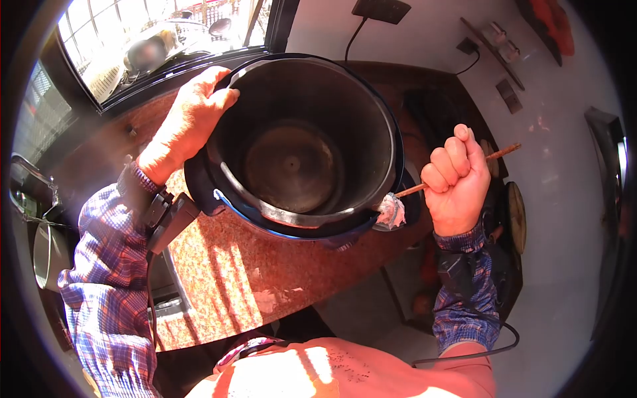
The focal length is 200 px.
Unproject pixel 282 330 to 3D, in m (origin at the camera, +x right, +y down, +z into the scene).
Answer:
(-0.140, 0.498, 0.591)

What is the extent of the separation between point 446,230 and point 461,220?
2.4 cm

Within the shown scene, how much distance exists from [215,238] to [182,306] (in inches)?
7.56

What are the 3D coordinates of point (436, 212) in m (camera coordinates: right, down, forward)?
(0.136, 0.026, 0.214)

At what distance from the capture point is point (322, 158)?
39.2cm

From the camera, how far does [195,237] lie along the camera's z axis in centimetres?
37.1

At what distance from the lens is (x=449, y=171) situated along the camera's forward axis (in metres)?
0.194

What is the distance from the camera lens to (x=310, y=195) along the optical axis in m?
0.364

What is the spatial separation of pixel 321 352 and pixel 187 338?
33.3 cm

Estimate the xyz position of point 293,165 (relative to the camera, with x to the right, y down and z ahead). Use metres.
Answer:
(-0.052, -0.045, 0.366)

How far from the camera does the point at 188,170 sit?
19.1 centimetres

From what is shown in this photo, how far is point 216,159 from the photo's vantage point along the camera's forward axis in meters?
0.187

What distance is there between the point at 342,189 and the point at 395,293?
49.94 inches

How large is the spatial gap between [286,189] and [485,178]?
11.85 inches

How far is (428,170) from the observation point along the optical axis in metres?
0.209

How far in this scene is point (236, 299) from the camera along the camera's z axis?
0.363m

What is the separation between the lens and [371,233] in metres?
0.493
